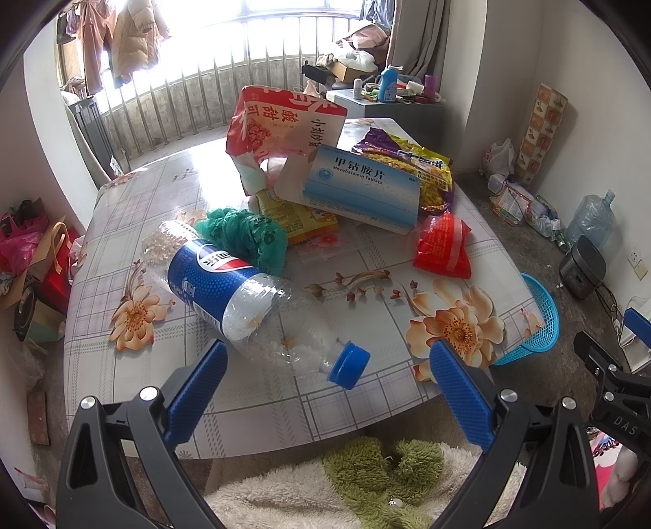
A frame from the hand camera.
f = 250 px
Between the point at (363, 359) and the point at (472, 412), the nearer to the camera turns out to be the point at (472, 412).
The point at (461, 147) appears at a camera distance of 118 cm.
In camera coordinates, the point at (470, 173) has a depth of 133 cm.
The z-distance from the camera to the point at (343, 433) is 16 cm.
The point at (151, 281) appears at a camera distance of 24 cm.
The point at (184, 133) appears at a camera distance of 180 cm.
